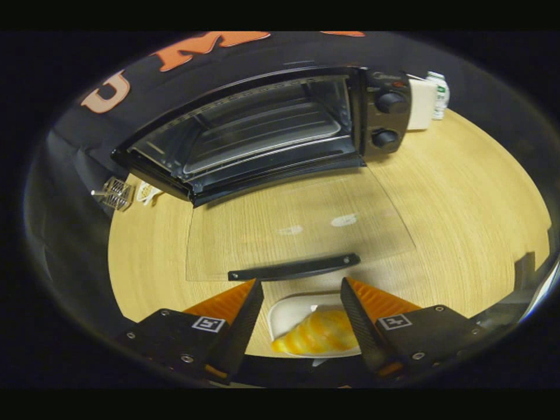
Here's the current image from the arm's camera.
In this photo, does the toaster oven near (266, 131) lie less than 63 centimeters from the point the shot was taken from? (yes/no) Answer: Yes
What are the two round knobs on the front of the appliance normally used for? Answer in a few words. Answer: Setting the heat or timer
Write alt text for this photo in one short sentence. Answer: A gripper faces an open toaster oven on a wooden table, with a yellow item on a white dish between its jaws.
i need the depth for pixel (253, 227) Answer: About 27.0 centimeters
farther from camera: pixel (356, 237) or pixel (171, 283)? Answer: Pixel (171, 283)
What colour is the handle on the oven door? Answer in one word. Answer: Black
